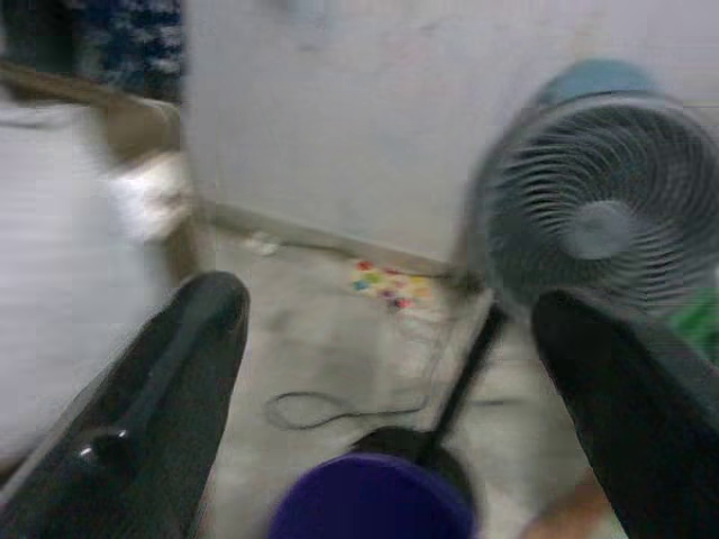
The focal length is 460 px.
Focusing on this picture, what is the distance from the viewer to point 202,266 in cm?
43.2

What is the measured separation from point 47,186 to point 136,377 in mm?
198

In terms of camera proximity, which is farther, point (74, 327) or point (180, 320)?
point (74, 327)

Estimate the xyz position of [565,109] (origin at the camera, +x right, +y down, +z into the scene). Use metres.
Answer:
(0.197, -0.156, 0.439)

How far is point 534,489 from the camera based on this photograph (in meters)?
0.995

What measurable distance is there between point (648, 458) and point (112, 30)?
1012 mm

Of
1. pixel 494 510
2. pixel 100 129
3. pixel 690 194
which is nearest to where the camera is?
pixel 100 129

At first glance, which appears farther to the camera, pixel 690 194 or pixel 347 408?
pixel 347 408

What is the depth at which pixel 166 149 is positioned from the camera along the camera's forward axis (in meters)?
0.365

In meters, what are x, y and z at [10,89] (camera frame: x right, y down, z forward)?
(-0.268, -0.137, 0.345)

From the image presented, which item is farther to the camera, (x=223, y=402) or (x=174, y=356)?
(x=223, y=402)

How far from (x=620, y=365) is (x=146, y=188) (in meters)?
0.342

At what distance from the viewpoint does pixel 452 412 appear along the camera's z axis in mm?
780

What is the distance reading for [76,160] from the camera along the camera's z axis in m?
0.235

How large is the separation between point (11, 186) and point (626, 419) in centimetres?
24.3

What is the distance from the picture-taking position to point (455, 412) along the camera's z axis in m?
0.780

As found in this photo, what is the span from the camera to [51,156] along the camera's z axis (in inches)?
8.89

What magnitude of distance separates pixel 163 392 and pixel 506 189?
1.509 feet

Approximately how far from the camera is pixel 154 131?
1.156 ft

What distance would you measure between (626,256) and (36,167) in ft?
1.686

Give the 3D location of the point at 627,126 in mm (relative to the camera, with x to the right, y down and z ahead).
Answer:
(259, -140, 441)

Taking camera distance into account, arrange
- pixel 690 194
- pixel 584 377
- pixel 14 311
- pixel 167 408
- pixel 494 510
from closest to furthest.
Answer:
pixel 167 408, pixel 584 377, pixel 14 311, pixel 690 194, pixel 494 510

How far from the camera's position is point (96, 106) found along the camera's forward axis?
346mm
